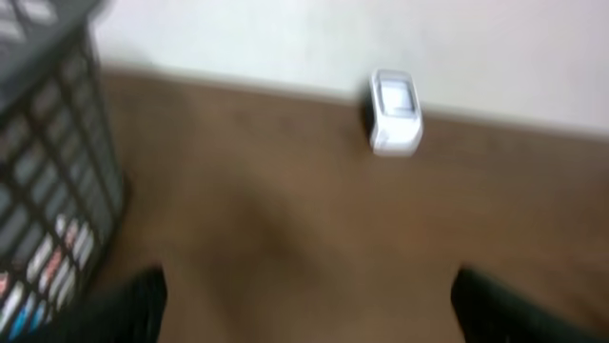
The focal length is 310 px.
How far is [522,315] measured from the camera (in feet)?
0.209

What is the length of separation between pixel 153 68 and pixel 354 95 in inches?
15.71

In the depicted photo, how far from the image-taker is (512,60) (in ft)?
1.936

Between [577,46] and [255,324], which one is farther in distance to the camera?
[577,46]

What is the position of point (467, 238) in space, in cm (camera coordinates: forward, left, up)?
(48.5, -25.4, -10.5)

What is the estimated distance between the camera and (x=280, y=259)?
40.7 centimetres

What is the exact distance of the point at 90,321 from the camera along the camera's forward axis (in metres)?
0.065

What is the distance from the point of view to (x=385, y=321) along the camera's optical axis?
0.380m

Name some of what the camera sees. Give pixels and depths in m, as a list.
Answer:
- basket wall (48, 143): 0.207 m

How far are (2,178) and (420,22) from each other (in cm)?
57.7

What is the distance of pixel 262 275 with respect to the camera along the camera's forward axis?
38.8 cm

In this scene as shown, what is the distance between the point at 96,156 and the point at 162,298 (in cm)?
24.4

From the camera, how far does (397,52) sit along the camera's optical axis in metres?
0.574

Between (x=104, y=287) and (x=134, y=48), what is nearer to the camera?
(x=104, y=287)

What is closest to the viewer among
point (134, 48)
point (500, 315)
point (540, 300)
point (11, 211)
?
point (500, 315)

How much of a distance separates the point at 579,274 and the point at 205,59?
0.727 metres

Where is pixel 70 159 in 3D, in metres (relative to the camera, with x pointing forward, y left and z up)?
(0.238, 0.184, 0.010)

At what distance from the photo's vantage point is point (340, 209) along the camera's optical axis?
47.8cm
